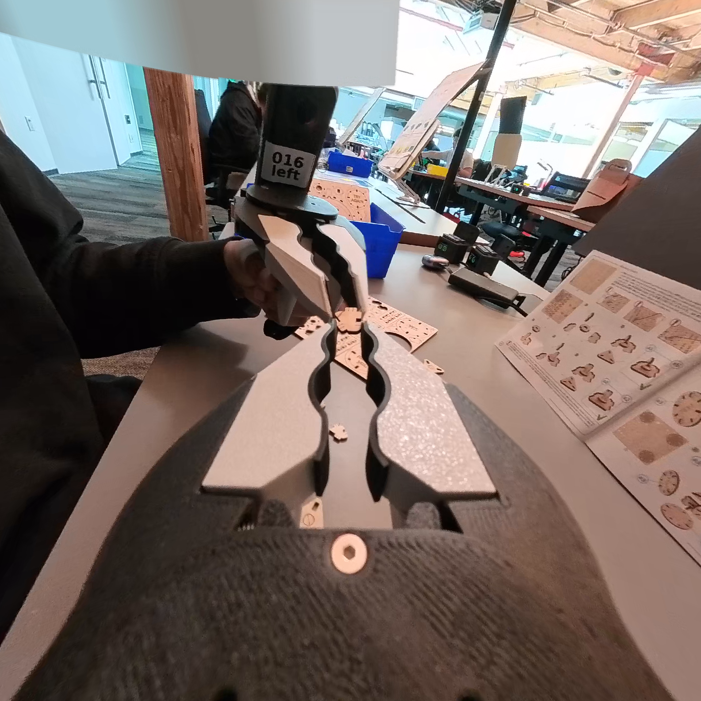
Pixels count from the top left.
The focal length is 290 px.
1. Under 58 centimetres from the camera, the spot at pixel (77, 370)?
Yep.
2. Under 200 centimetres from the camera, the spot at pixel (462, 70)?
Yep.
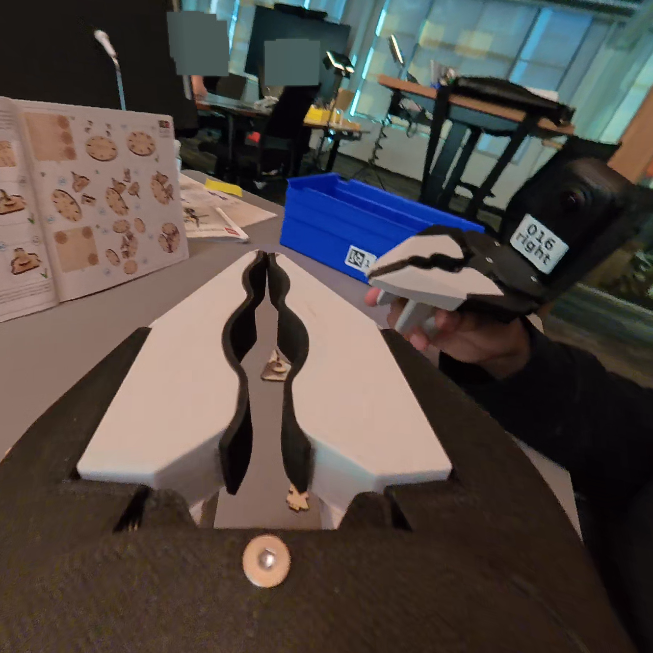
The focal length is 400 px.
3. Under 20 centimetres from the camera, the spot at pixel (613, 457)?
Nope.
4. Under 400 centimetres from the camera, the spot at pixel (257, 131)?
Yep.
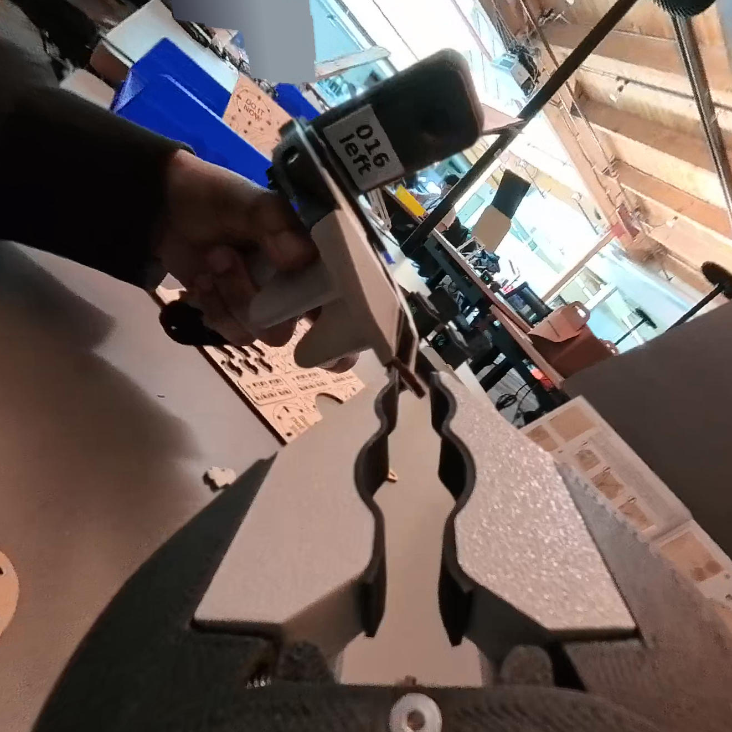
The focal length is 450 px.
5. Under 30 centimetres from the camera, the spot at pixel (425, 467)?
Nope.
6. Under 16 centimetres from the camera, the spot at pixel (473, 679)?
Nope.
